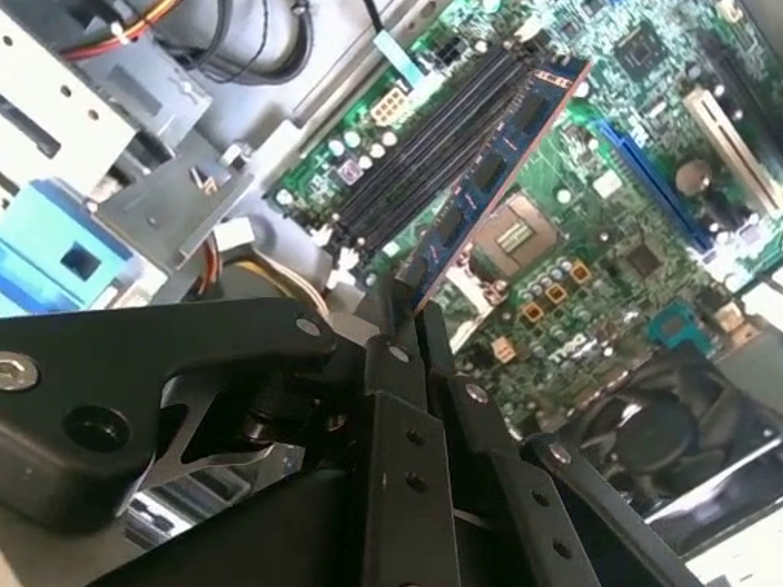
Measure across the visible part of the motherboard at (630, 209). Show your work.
Actual size ≈ 24.2 cm
Edges: (433, 25), (741, 314)
Size in the image = sqrt((741 - 433)^2 + (314 - 25)^2) = 422 px
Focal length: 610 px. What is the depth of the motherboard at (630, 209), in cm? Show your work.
Distance = focal length * actual size / size in the image = 610 * 24.2 / 422 = 35.0 cm
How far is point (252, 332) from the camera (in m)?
0.099
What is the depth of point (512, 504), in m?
0.086
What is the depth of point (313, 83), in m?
0.338
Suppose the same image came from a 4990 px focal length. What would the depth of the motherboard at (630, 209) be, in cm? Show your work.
Distance = focal length * actual size / size in the image = 4990 * 24.2 / 422 = 286.2 cm
